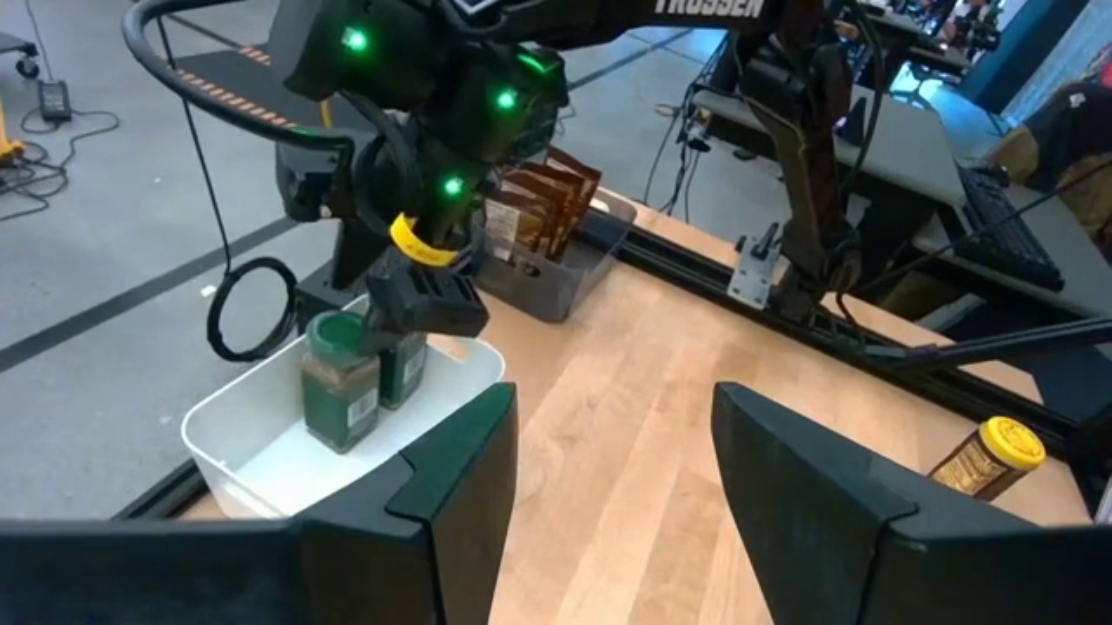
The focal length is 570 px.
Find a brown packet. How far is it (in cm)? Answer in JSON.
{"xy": [562, 162], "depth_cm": 66.1}
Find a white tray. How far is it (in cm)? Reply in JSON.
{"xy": [271, 469], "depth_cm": 41.6}
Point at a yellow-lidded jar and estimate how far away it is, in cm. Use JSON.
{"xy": [1001, 452], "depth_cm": 48.3}
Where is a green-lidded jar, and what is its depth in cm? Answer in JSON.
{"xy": [337, 370], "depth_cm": 39.0}
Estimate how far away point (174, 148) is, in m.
2.257
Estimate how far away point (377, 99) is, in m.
0.276
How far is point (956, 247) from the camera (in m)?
0.888
